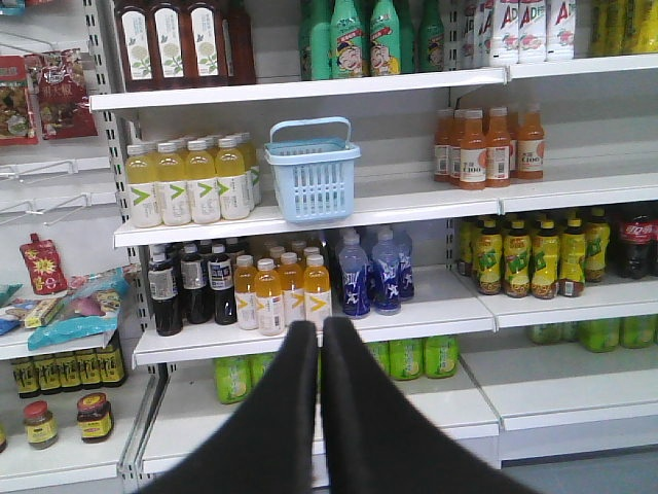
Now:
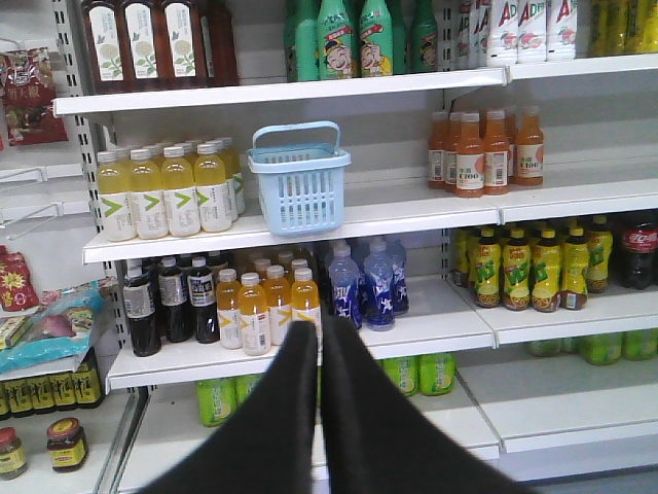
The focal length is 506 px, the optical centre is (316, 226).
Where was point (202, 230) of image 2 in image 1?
[222, 217]
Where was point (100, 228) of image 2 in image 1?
[125, 218]
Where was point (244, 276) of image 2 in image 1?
[260, 261]
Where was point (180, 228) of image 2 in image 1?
[202, 216]
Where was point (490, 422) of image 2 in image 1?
[491, 402]
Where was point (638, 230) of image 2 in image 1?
[635, 222]
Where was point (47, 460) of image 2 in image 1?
[77, 432]
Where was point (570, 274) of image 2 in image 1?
[567, 263]
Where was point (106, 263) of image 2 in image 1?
[130, 251]
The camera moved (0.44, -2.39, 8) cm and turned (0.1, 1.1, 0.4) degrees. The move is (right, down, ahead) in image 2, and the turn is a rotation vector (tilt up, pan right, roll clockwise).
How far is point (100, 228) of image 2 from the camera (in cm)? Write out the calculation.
In image 1: (125, 218)
Lens distortion: small
With the camera's turn undone = (125, 218) rotated by (-0.1, -1.1, -0.4) degrees = (114, 220)
Parallax in x = 114 − 100 = 14 px
Pixels from centre = 114 − 316 = -202 px
Depth = (focal length × move right − pixels from centre × move ahead) / parallax = (506 × 0.44 − (-202) × 8) / 14 = (222.64 − (-1616)) / 14 = 1838.64 / 14 = 131.3 cm
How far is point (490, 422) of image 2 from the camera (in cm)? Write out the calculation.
In image 1: (491, 402)
Lens distortion: small
With the camera's turn undone = (491, 402) rotated by (-0.1, -1.1, -0.4) degrees = (482, 401)
Parallax in y = 401 − 422 = -21 px
Pixels from centre = 401 − 226 = 175 px
Depth = (focal length × move down − pixels from centre × move ahead) / parallax = (506 × (-2.39) − 175 × 8) / (-21) = (-1209.34 − 1400) / (-21) = -2609.34 / (-21) = 124.3 cm
